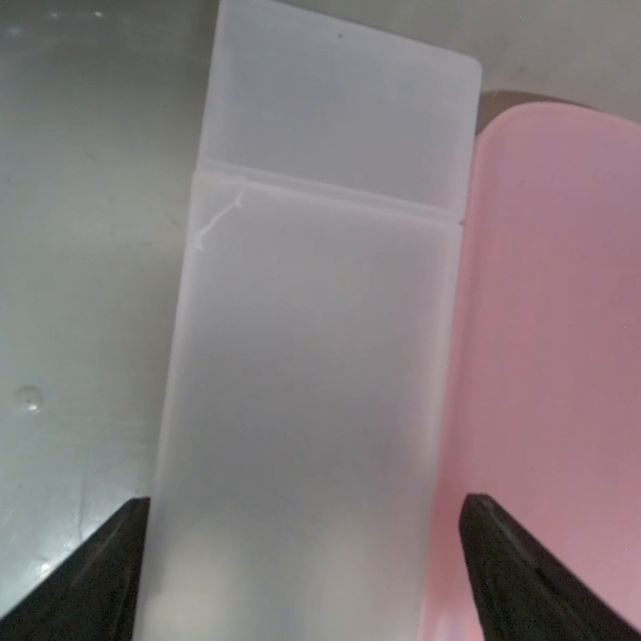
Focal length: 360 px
Q: fingertip offset to the frosted white pencil case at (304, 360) in gripper frame? (Unit: inches)
left by 0.2in / up by 1.1in / forward by 1.2in
